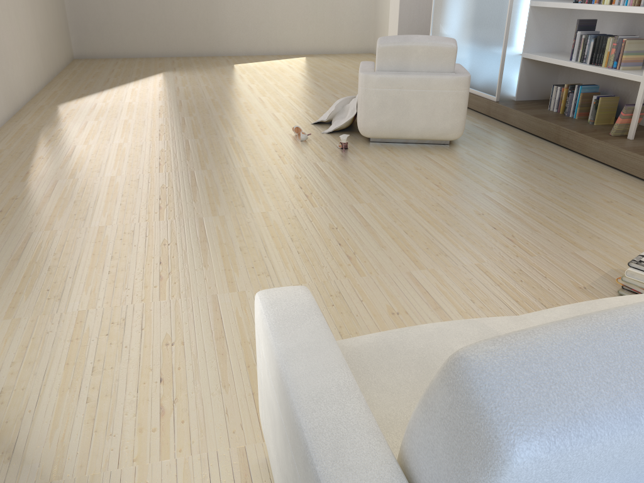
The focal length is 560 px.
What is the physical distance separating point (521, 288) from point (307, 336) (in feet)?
5.34

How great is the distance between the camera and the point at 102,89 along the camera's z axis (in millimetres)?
6897

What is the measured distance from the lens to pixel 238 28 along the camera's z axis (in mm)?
9998

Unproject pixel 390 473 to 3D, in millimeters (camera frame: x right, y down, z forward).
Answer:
(101, 344, 826)

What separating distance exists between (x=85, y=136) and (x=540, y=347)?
192 inches

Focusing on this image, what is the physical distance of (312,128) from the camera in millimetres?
5175

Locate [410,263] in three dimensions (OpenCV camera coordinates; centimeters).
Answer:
(43, 11, 270)

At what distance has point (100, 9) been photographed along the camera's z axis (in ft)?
30.6

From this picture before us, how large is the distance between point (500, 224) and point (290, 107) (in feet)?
11.3

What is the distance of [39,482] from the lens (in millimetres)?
1506

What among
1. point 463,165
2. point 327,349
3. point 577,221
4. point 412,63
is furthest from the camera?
point 412,63

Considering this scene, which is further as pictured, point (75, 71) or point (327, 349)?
point (75, 71)

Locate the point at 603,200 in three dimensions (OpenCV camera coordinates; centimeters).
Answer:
(178, -26, 352)

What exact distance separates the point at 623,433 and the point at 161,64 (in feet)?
30.9

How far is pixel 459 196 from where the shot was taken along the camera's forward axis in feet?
11.7

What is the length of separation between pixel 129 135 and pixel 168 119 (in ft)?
2.14

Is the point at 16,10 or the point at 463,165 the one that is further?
the point at 16,10

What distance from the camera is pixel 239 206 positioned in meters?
3.36

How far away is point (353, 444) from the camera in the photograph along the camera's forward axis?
2.88 feet

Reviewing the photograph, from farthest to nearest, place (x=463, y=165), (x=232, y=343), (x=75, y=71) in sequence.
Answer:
(x=75, y=71), (x=463, y=165), (x=232, y=343)

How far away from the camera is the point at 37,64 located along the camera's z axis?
6773mm

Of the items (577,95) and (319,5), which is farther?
(319,5)

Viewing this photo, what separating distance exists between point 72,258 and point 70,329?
25.9 inches
